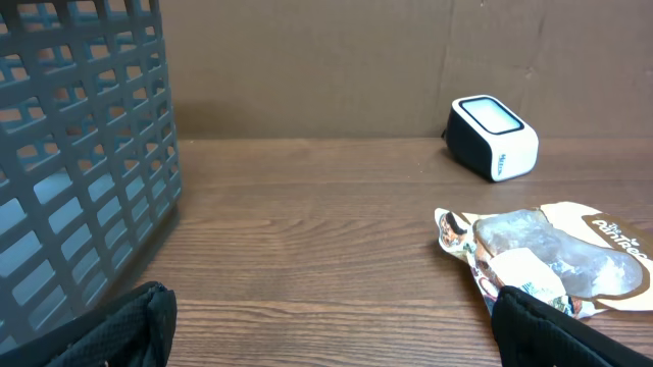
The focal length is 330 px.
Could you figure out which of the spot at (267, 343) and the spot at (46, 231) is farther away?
The spot at (267, 343).
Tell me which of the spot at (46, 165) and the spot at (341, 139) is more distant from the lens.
The spot at (341, 139).
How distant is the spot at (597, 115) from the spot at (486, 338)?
535 mm.
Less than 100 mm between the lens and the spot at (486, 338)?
No.
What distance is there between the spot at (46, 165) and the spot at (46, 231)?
42 mm.
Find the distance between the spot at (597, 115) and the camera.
583 mm.
